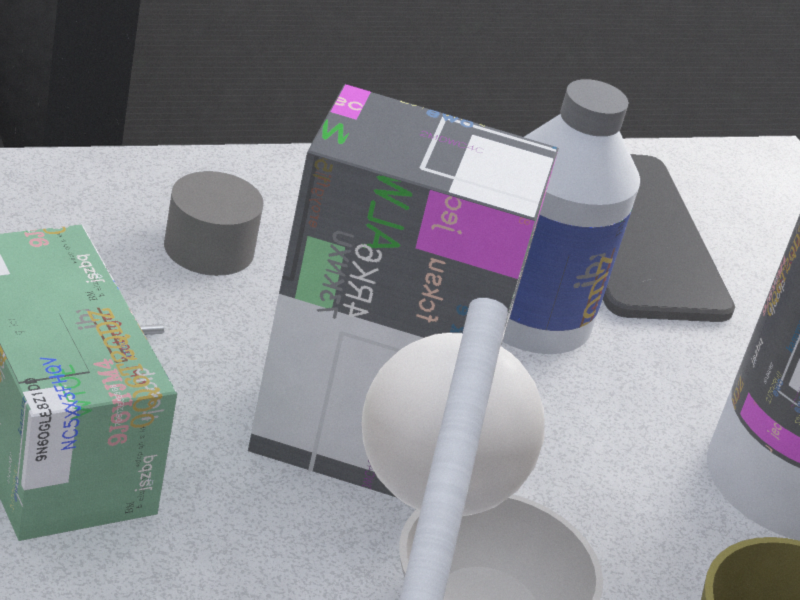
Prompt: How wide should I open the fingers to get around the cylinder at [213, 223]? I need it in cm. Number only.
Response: 4.5

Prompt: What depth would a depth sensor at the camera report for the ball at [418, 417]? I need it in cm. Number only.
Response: 56.1

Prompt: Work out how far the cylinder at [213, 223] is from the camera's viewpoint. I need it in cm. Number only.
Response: 93.0

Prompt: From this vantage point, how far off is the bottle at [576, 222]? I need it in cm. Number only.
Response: 90.3

